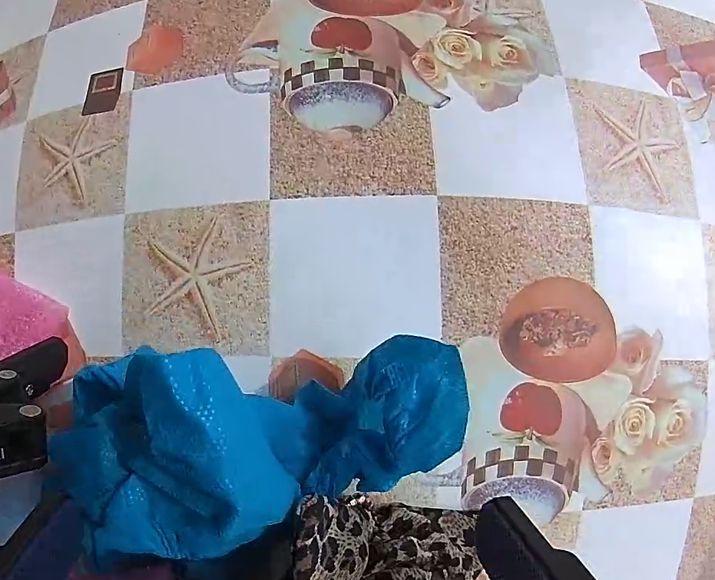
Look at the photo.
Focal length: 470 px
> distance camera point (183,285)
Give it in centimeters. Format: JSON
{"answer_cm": 18}
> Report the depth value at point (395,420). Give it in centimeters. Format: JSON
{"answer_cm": 13}
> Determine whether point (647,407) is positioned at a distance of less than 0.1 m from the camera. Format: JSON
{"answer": false}
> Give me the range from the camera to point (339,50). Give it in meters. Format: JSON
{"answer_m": 0.19}
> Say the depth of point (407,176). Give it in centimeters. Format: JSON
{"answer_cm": 19}
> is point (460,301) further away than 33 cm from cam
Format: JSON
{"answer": false}
